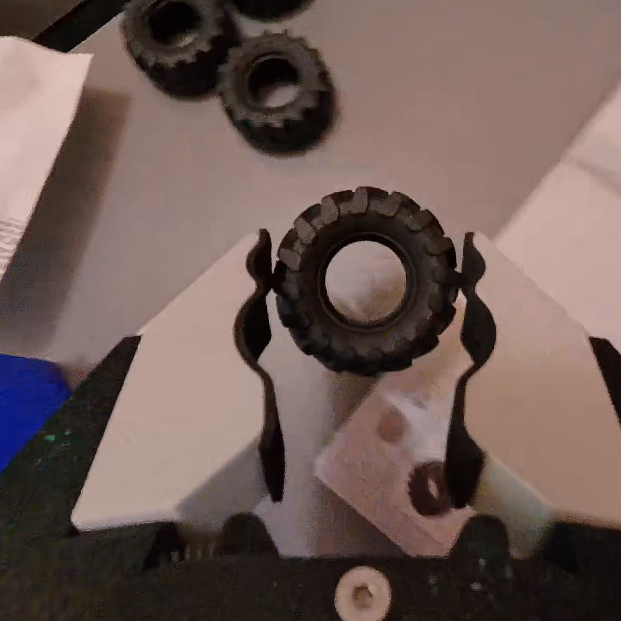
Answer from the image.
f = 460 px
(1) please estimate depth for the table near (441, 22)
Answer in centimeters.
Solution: 22.9 cm
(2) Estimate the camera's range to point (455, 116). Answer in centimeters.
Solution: 22.4 cm
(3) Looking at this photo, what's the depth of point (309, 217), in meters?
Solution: 0.130 m
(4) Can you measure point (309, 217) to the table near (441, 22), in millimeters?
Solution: 177 mm
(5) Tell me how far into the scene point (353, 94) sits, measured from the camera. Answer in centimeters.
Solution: 23.4 cm
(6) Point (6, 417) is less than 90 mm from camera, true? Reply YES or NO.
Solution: NO
